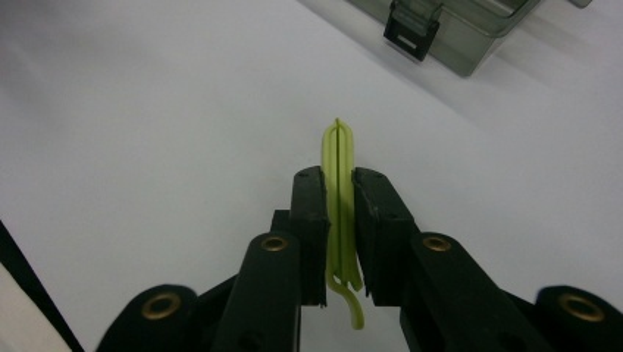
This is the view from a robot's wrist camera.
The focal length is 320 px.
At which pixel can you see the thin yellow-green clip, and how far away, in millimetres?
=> (338, 156), 90 mm
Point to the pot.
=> Can't see any pot.
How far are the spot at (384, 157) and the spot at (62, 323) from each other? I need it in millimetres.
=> 159 mm.
